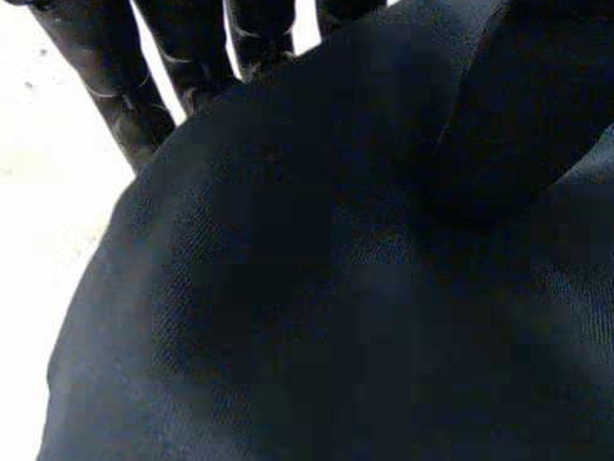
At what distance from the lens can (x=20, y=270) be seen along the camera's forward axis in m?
0.48

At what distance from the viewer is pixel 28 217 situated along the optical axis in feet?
1.62

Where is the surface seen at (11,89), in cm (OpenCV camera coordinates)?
(-28.8, -13.8, 49.4)

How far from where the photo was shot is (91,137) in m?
0.54

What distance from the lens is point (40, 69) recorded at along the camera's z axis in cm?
51.3

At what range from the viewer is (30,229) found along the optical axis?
19.44 inches

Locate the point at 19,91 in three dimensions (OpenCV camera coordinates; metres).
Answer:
(-0.283, -0.137, 0.498)

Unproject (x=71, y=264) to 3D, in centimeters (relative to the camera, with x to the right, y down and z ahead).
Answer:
(-24.3, 3.6, 51.5)

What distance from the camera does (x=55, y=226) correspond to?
1.670 feet

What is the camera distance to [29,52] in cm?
50.7

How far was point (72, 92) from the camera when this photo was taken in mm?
532

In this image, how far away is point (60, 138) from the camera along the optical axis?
1.703 feet
